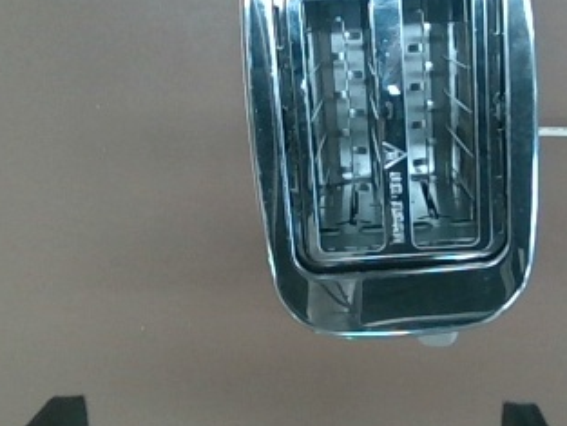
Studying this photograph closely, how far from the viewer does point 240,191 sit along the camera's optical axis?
1.897ft

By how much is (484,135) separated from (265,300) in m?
0.286

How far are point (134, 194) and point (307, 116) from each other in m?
0.255

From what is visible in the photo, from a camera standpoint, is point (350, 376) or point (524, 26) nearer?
point (524, 26)

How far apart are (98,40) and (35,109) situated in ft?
0.254

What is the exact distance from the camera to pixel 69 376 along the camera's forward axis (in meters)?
0.639

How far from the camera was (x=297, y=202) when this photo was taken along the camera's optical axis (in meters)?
0.387

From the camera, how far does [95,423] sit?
0.649 meters

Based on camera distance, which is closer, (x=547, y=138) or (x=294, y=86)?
(x=294, y=86)

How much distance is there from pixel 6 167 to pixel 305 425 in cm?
33.4

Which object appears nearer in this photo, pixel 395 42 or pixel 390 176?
pixel 395 42

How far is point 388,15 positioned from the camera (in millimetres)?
353

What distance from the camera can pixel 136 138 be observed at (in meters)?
0.575

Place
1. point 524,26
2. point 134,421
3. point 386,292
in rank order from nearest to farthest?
1. point 524,26
2. point 386,292
3. point 134,421

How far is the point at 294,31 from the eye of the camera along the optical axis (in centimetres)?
36.1

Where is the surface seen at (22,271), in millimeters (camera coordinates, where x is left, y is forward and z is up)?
(218, 616, -48)

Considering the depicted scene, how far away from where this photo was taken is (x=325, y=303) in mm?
398

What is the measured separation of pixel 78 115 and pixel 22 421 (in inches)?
11.13

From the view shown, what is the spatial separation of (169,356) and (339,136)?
0.305 metres

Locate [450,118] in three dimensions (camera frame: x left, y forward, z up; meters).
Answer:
(-0.095, 0.391, 0.054)

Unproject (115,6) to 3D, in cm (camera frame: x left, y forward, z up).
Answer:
(13.0, 54.7, 16.1)

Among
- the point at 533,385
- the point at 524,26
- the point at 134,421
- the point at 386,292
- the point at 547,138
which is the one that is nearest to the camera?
the point at 524,26

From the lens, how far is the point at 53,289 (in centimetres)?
61.8
